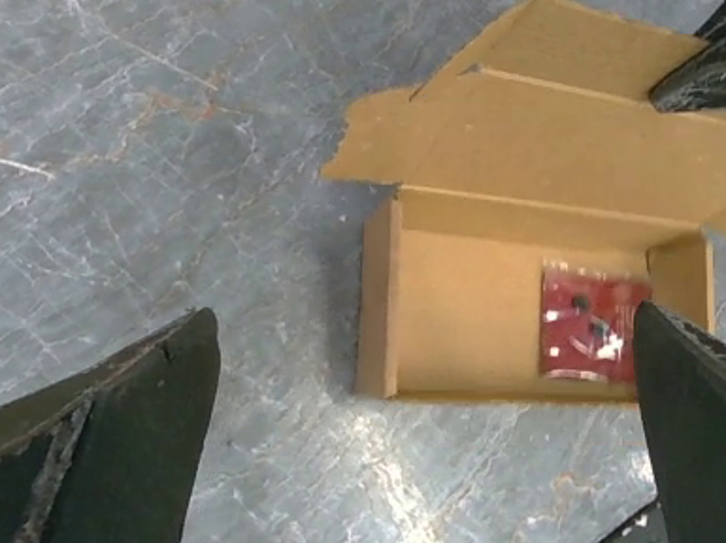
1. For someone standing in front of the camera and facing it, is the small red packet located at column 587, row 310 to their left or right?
left
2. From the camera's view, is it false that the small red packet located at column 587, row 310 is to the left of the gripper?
yes
